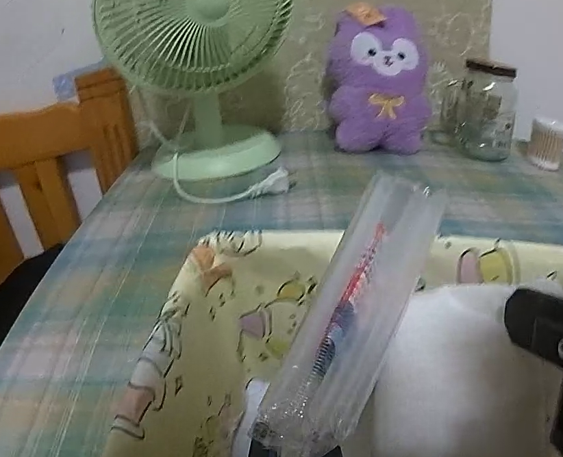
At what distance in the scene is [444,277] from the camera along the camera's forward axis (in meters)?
0.178

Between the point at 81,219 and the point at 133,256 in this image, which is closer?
the point at 133,256

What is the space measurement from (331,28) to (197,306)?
550 millimetres

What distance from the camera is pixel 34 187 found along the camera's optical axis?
2.166 feet

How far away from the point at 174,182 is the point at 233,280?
0.335m

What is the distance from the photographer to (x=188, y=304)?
15.5cm

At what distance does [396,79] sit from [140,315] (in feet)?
1.420

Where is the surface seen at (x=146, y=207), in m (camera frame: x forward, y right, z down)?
(0.456, -0.150, -0.028)

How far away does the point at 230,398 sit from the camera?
0.184m

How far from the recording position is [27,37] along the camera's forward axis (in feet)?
1.822

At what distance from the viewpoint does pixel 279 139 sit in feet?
2.057

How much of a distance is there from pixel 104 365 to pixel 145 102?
487 millimetres

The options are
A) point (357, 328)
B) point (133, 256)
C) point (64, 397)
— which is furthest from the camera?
point (133, 256)

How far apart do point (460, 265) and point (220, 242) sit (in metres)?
0.106

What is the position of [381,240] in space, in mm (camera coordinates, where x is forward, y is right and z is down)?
(141, 34, 3)

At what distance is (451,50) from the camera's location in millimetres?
589

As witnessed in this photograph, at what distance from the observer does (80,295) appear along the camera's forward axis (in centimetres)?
32.3

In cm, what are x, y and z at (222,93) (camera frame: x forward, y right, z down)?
(63.2, -9.0, -21.4)

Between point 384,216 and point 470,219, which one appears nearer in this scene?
point 384,216

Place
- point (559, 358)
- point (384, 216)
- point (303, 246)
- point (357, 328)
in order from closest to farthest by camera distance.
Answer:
point (559, 358), point (357, 328), point (384, 216), point (303, 246)

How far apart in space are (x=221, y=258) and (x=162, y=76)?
0.999 feet

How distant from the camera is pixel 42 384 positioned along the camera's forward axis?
238 mm
